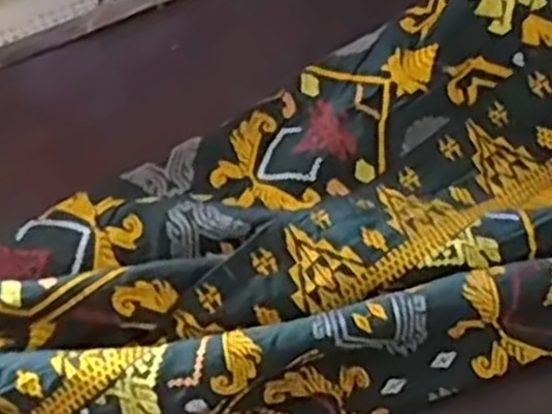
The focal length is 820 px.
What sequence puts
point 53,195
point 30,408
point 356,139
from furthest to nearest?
point 53,195
point 356,139
point 30,408

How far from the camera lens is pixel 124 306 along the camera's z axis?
21.04 inches

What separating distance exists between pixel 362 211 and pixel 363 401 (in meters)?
0.13

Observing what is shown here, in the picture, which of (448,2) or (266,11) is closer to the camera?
(448,2)

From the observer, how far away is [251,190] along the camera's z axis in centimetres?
58.9

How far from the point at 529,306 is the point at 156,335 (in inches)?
9.51

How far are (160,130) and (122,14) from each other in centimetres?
10.0

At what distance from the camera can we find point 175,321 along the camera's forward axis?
0.54 meters

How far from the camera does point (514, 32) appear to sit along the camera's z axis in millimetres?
576

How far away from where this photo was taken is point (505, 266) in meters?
0.51

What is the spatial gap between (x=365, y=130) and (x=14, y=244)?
25.3 centimetres

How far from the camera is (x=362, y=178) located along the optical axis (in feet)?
1.92

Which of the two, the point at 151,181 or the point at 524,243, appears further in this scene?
the point at 151,181

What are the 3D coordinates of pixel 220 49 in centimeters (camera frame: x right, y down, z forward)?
(-4.3, -12.7, 67.1)

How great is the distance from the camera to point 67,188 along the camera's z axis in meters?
0.65

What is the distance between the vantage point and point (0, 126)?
65.7 cm

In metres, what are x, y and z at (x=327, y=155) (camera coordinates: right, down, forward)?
(0.037, -0.037, 0.582)

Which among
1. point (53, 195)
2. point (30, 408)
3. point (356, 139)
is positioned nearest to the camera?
point (30, 408)

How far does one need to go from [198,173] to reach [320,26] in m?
0.17

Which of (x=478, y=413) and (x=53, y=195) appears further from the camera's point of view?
(x=53, y=195)

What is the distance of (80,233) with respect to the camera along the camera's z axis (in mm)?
563

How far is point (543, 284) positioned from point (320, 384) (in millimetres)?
158

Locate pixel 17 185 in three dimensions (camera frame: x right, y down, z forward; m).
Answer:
(-0.195, -0.016, 0.647)
